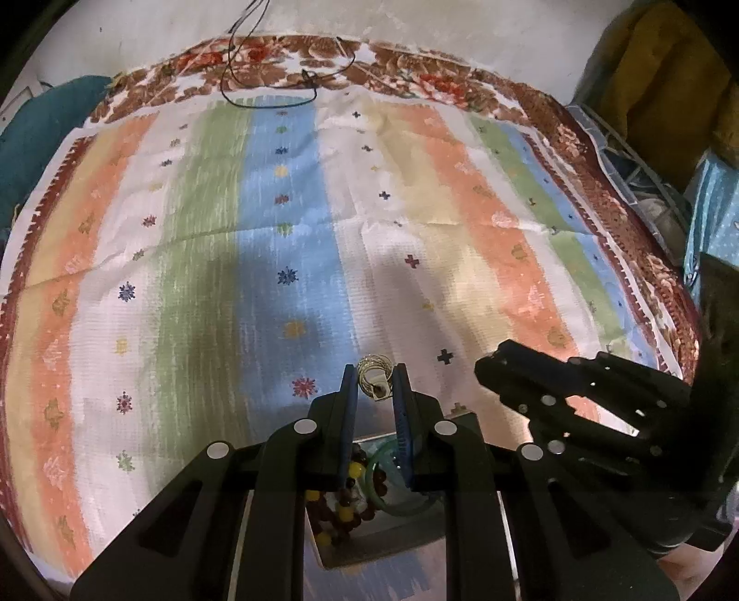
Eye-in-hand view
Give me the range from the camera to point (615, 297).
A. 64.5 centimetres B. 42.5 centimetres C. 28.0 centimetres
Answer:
B. 42.5 centimetres
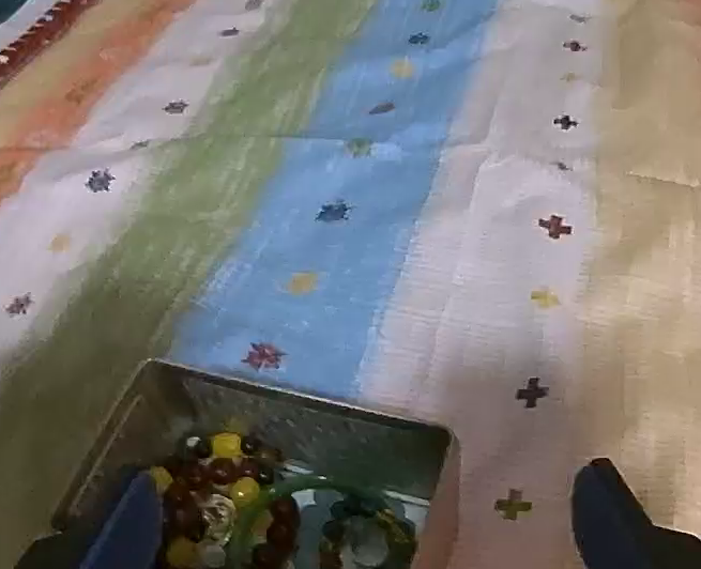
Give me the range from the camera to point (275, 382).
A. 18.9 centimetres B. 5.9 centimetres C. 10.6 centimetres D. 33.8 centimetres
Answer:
D. 33.8 centimetres
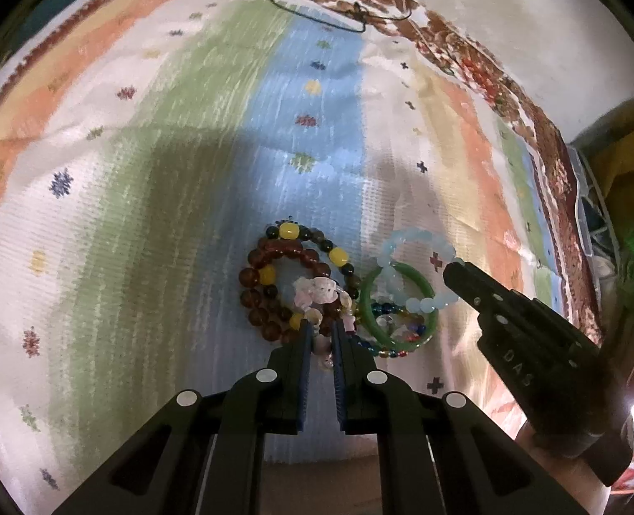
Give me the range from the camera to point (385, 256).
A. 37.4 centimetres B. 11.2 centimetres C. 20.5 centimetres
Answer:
C. 20.5 centimetres
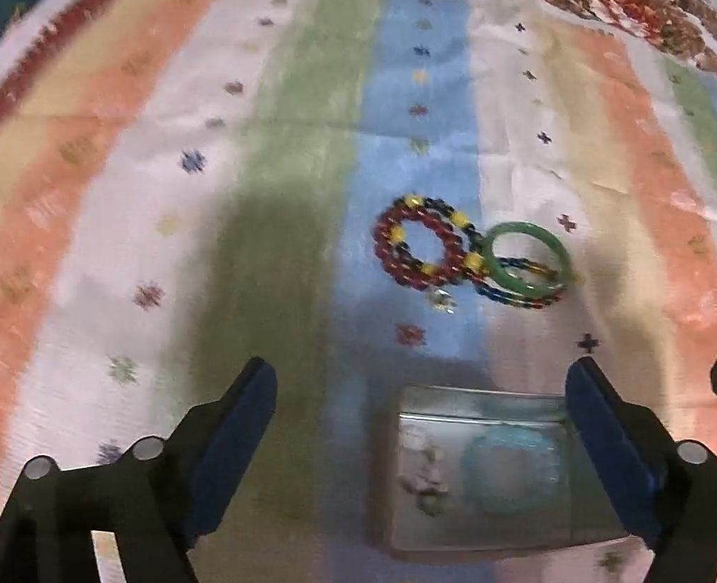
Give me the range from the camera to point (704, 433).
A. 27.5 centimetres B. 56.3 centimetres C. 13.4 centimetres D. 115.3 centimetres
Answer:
A. 27.5 centimetres
